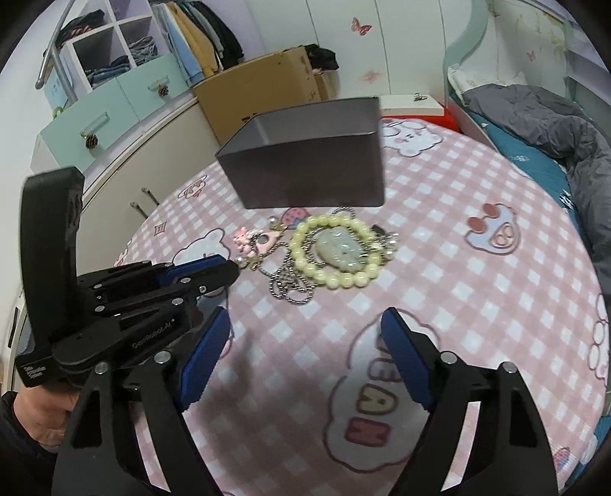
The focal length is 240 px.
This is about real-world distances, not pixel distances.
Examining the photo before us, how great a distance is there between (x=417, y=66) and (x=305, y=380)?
163.0cm

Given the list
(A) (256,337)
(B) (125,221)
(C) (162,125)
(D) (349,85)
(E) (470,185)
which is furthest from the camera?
(D) (349,85)

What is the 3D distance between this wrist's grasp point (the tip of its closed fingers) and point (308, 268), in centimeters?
3.7

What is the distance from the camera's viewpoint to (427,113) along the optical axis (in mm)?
986

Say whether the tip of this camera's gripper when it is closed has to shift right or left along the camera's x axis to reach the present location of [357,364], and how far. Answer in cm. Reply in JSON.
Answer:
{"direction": "right", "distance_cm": 2.9}

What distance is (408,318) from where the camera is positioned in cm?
12.7

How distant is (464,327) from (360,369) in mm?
67

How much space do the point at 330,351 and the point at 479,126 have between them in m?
1.197

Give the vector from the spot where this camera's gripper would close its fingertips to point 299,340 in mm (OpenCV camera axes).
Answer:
(-5, 20, 9)

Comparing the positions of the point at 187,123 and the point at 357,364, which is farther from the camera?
the point at 187,123

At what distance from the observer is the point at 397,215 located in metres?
0.178

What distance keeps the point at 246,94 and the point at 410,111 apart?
33.35 inches

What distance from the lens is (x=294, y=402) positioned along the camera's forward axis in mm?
113

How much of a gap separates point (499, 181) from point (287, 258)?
0.721 feet

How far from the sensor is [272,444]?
0.323ft

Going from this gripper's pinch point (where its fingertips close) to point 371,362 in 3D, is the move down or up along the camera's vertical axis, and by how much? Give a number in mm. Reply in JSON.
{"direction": "down", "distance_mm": 27}

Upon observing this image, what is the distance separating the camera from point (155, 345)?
3.35 inches

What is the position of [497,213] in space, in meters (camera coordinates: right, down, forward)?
(0.162, -0.029, 0.148)

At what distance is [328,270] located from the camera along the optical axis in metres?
0.165

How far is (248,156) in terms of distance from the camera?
0.180 metres

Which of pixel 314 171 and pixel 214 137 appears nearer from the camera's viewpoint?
pixel 314 171

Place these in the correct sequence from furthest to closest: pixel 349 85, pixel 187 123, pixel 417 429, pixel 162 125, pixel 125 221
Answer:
pixel 349 85
pixel 187 123
pixel 162 125
pixel 125 221
pixel 417 429

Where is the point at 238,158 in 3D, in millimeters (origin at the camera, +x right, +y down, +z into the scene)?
(-56, -76, 185)

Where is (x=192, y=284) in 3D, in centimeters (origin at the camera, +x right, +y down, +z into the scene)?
(-6.7, 2.1, 12.9)

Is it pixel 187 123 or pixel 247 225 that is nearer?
pixel 247 225

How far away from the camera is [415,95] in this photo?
1117 millimetres

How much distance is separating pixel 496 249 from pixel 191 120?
106.0cm
